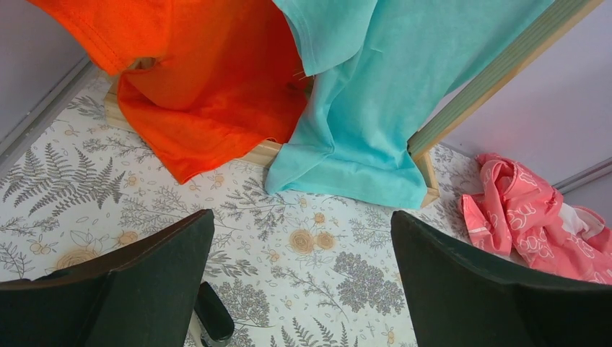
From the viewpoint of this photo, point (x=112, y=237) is 14.5 inches away.
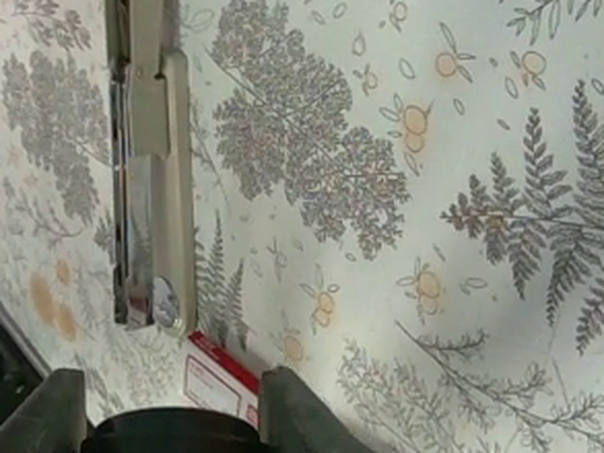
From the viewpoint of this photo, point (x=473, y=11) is 11.5 inches away.
